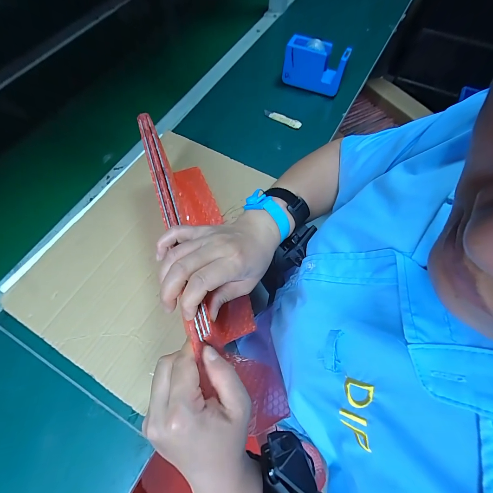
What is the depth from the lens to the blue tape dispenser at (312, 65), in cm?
56.3
